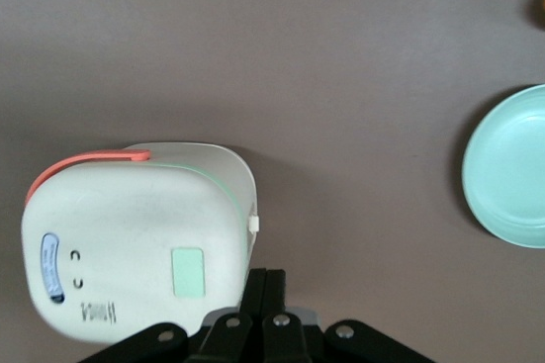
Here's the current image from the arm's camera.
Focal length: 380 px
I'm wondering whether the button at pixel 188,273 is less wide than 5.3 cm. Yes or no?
yes
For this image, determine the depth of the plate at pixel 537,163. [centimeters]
45.3 cm
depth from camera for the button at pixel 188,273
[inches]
12.1 in
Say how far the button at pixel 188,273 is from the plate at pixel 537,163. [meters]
0.413 m
